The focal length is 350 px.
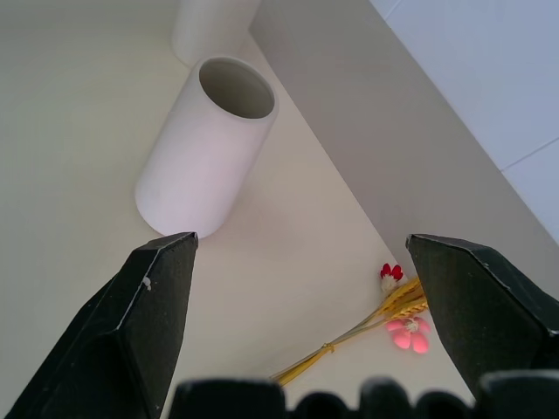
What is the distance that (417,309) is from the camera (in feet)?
1.212

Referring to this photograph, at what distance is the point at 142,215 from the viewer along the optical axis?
0.919 ft

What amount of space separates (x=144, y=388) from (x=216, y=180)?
7.11 inches

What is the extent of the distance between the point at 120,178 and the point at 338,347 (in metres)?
0.258

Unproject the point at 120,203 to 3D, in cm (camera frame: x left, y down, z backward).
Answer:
(13.2, -0.5, -29.1)

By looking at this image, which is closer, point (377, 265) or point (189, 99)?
point (189, 99)

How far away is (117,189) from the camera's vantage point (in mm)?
296

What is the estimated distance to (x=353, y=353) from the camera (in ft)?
1.113

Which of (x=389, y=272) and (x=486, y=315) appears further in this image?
(x=389, y=272)

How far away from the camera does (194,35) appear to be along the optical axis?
0.366 meters

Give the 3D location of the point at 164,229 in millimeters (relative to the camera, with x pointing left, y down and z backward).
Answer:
(89, 16, -278)

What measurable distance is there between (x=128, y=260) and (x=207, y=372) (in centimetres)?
22.5

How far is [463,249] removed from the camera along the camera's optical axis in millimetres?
76

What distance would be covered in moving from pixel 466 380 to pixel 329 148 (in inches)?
16.83

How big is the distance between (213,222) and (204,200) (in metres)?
0.035

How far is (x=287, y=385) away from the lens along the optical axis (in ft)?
0.959

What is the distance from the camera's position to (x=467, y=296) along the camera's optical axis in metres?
0.075

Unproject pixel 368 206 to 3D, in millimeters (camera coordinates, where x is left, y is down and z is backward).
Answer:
(-126, -4, -467)

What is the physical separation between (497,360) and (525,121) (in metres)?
0.636

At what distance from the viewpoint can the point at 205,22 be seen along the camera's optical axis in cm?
35.3

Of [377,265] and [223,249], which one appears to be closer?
[223,249]

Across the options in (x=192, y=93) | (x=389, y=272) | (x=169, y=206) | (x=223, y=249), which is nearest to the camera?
(x=192, y=93)

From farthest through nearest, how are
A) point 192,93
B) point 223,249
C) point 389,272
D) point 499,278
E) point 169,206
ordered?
point 389,272 → point 223,249 → point 169,206 → point 192,93 → point 499,278
